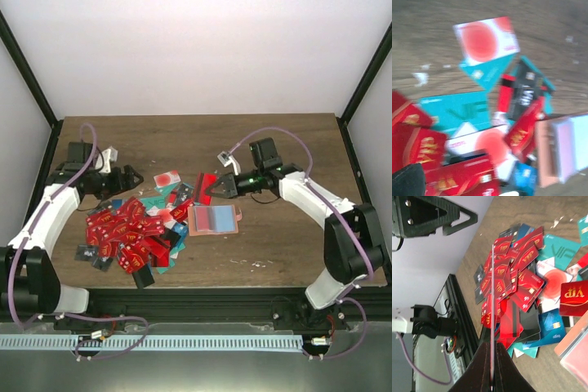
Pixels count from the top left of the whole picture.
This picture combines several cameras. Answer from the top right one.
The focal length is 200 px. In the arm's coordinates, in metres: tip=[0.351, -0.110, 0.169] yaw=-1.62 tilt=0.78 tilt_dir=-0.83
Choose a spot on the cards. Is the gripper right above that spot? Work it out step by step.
Cards: at (461, 177)
Spot straight below the gripper: (432, 143)
Error right in the image: about 0.033 m
Error up in the image: about -0.040 m
Image right, in the arm's axes = (cos(yaw), sin(yaw)) = (cos(-1.62), sin(-1.62)) = (-0.049, -0.999)
Image up, in the arm's axes = (-sin(yaw), cos(yaw)) = (0.999, -0.049)
Move = error right * image right + error up * image up = 0.033 * (-0.049, -0.999) + (-0.040) * (0.999, -0.049) = (-0.042, -0.031) m
Goal = tip + move = (0.351, -0.110) + (-0.042, -0.031) = (0.309, -0.141) m
Length of the move = sqrt((-0.042)^2 + (-0.031)^2) = 0.052 m
Lined up (within 0.02 m)? 0.052 >= 0.02, so no
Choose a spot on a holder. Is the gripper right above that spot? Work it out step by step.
Holder: at (570, 148)
Spot straight below the gripper: (432, 143)
Error right in the image: about 0.223 m
Error up in the image: about -0.024 m
Image right, in the arm's axes = (cos(yaw), sin(yaw)) = (cos(-1.62), sin(-1.62)) = (-0.049, -0.999)
Image up, in the arm's axes = (-sin(yaw), cos(yaw)) = (0.999, -0.049)
Move = error right * image right + error up * image up = 0.223 * (-0.049, -0.999) + (-0.024) * (0.999, -0.049) = (-0.035, -0.222) m
Goal = tip + move = (0.351, -0.110) + (-0.035, -0.222) = (0.316, -0.332) m
Length of the move = sqrt((-0.035)^2 + (-0.222)^2) = 0.225 m
Lined up (within 0.02 m)? 0.225 >= 0.02, so no
